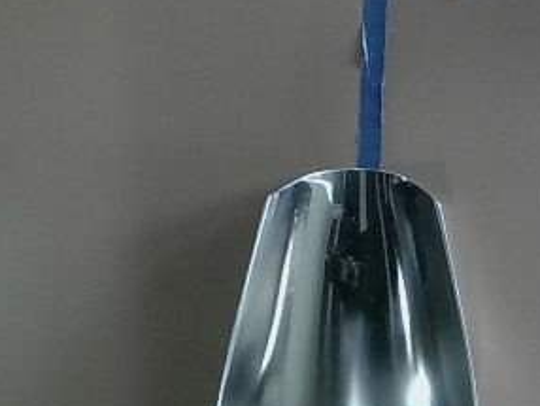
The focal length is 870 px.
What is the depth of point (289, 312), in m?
0.338
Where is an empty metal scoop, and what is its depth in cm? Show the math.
Position in the image: (348, 395)
Opposite edges: (223, 373), (472, 373)
Size in pixels = 472 - 223 = 249 px
Physical size ≈ 9.4 cm
Distance from the camera = focal length * physical size / size in pixels = 870 * 9.4 / 249 = 32.8 cm
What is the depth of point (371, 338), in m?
0.338
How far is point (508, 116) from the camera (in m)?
0.362
